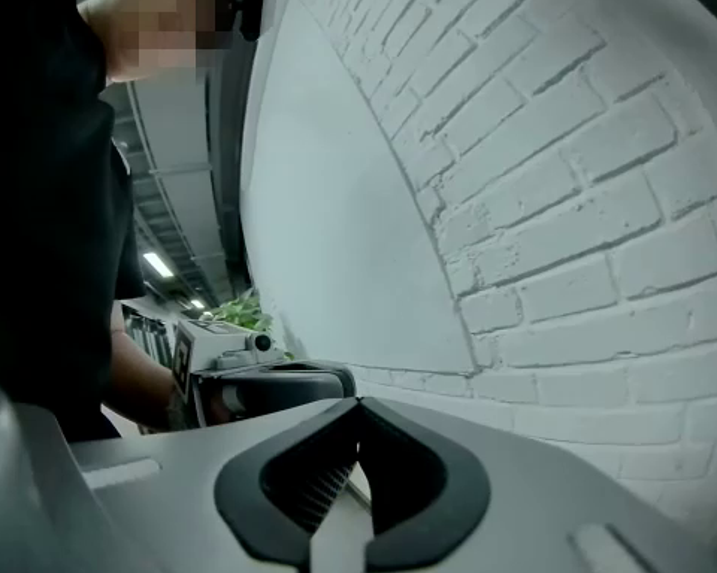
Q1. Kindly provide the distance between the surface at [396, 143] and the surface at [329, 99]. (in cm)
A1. 31.3 centimetres

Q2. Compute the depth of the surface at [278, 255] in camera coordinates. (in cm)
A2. 128.5 centimetres

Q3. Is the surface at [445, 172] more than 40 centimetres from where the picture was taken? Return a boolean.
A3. False

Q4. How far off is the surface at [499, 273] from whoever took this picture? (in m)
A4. 0.273 metres

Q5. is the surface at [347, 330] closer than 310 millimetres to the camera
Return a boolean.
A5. False

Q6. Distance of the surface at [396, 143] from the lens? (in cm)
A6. 36.8 centimetres

